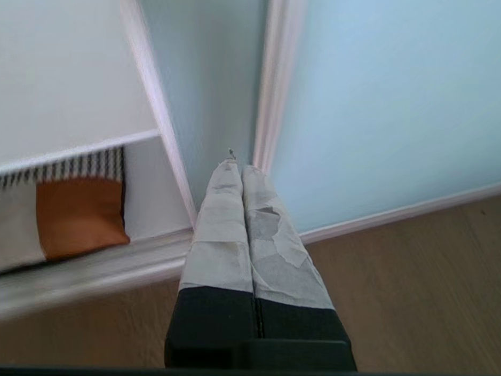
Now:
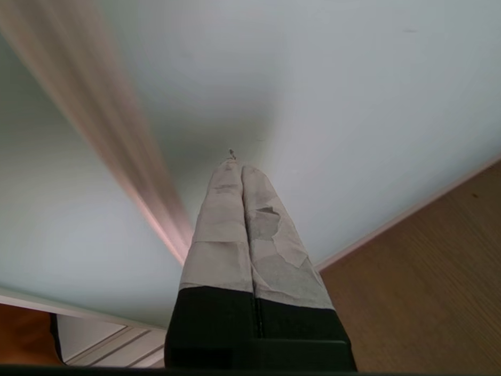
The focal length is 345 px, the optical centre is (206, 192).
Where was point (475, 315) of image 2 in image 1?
[452, 306]
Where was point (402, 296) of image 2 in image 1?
[394, 274]
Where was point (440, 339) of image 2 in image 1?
[416, 315]
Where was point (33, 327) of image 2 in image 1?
[106, 209]
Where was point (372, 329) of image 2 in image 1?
[361, 292]
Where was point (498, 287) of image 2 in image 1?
[480, 289]
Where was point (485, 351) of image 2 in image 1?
[451, 334]
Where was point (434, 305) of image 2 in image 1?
[419, 289]
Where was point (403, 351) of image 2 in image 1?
[382, 315]
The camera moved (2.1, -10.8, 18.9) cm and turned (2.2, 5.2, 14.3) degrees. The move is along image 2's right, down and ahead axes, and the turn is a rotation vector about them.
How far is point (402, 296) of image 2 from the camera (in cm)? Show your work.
Match in image 1: (394, 274)
Lens distortion: small
Corrected for the turn = (394, 274) rotated by (-2.2, -5.2, -14.3) degrees = (372, 240)
Disparity in y = 240 - 296 = -56 px
Pixels from centre = 240 - 192 = 48 px
Depth = (focal length · move down - pixels from centre · move ahead) / disparity = (345 · (-10.8) - 48 · 18.9) / (-56) = (-3726 - 907.2) / (-56) = -4633.2 / (-56) = 82.7 cm
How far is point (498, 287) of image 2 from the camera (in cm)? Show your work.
Match in image 1: (480, 289)
Lens distortion: small
Corrected for the turn = (480, 289) rotated by (-2.2, -5.2, -14.3) degrees = (450, 233)
Disparity in y = 233 - 287 = -54 px
Pixels from centre = 233 - 192 = 41 px
Depth = (focal length · move down - pixels from centre · move ahead) / disparity = (345 · (-10.8) - 41 · 18.9) / (-54) = (-3726 - 774.9) / (-54) = -4500.9 / (-54) = 83.3 cm
